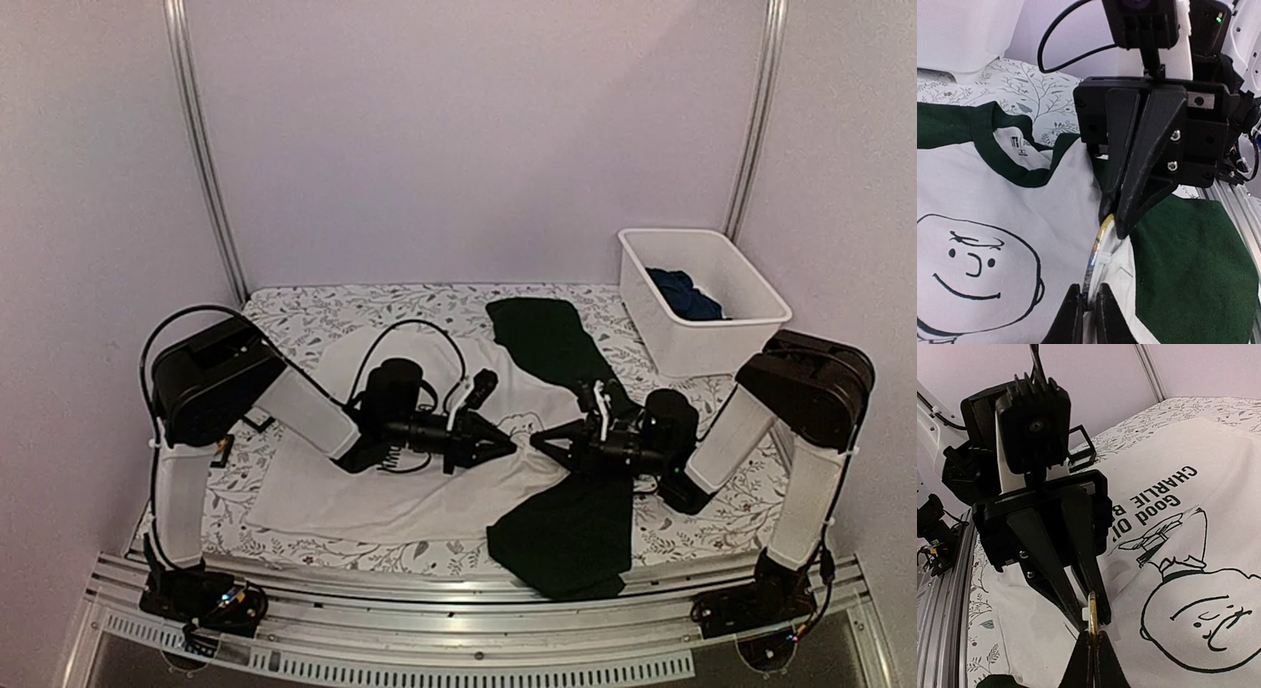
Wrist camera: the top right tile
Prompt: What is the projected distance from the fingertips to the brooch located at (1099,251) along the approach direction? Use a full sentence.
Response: In the gripper's forward direction, the gap from the tips to the brooch located at (1099,251) measures 6 millimetres.

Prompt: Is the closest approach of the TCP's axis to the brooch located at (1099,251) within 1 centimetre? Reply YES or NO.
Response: NO

